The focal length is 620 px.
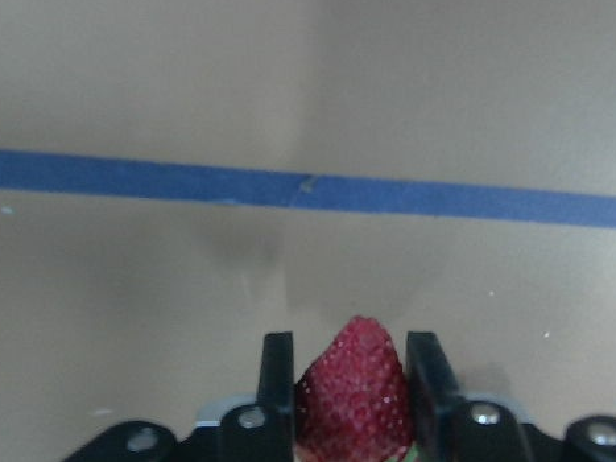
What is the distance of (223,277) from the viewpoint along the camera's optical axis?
0.550 ft

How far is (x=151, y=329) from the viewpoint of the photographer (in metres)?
0.170

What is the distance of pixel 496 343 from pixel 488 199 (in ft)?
0.173

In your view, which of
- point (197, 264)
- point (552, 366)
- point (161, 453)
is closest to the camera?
point (161, 453)

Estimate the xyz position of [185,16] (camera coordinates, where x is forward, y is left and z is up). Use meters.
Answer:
(0.136, 0.027, 0.048)

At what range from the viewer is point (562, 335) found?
204mm

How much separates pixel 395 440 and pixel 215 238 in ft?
0.220

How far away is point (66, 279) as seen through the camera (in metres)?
0.159

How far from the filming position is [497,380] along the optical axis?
207 millimetres

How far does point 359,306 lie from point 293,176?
0.047 meters

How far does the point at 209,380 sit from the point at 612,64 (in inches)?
5.61

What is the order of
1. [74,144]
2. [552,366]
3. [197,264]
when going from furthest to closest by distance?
[552,366] > [197,264] > [74,144]

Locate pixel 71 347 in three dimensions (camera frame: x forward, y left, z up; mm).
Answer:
(168, 64, -32)

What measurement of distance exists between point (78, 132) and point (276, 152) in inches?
1.85

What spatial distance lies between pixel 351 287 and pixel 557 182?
6.6 cm

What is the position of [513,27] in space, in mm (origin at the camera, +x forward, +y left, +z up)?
(153, -51, 51)

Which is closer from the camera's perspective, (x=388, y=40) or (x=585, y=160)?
(x=388, y=40)

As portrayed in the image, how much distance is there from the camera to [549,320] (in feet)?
0.655

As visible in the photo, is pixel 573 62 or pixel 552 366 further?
pixel 552 366

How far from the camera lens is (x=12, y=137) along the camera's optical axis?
14.0cm

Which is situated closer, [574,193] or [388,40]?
[388,40]

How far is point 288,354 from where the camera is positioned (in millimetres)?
144

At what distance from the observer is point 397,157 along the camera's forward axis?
0.162 meters
